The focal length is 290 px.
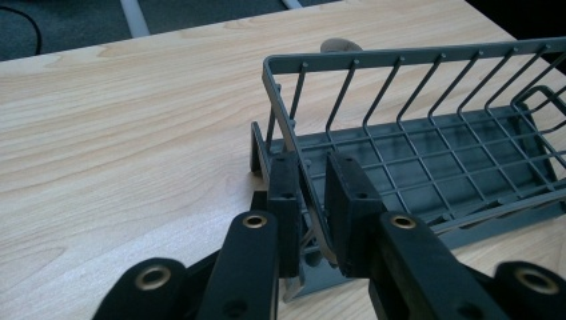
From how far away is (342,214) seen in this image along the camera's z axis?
0.080 m

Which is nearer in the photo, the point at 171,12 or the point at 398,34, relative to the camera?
the point at 398,34

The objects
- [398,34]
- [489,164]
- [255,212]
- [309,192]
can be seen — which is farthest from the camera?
[398,34]

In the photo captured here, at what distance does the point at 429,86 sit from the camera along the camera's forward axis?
0.299 m

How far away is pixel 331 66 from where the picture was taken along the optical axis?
160 millimetres

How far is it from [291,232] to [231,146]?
0.157m

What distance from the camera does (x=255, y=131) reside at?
18.7 centimetres

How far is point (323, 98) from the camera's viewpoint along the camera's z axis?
0.267 metres

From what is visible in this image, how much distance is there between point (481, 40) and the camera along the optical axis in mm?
361

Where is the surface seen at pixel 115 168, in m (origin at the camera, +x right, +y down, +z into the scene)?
(-0.117, 0.006, 0.201)

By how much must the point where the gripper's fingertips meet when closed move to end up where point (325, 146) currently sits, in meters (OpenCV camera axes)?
(0.021, -0.018, 0.101)

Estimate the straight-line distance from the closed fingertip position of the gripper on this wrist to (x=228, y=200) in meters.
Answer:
0.102

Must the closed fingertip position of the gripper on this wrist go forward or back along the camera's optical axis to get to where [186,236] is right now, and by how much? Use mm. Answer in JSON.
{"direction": "forward", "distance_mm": 71}

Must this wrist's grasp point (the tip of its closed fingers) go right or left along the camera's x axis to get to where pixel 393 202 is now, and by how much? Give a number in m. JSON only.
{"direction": "right", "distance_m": 0.067}

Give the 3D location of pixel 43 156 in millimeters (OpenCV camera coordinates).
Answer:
(-165, -2, 197)

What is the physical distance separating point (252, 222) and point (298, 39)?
0.907 feet

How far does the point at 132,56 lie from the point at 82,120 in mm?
77

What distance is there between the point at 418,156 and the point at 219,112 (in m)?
0.162

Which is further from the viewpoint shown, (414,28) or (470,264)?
(414,28)

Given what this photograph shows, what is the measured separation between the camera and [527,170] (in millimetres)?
237

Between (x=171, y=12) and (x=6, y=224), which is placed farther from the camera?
(x=171, y=12)

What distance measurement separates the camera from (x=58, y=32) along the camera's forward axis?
114.1 cm

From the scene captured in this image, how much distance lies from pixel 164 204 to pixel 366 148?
151 millimetres

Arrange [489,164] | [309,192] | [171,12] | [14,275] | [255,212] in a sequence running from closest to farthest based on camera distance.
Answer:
[255,212]
[309,192]
[14,275]
[489,164]
[171,12]

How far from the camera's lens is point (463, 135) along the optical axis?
0.250 metres

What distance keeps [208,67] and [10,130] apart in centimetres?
15.4

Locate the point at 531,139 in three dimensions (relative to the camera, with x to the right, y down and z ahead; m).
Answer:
(0.223, -0.019, 0.257)
